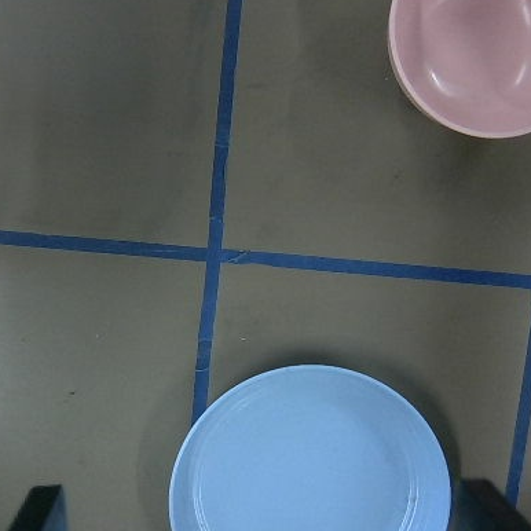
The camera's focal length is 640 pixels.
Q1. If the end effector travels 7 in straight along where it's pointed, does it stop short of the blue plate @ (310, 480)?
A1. Yes

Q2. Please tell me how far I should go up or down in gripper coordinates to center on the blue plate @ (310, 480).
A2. 13.5 cm down

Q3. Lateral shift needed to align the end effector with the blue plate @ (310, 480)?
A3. 6.2 cm right

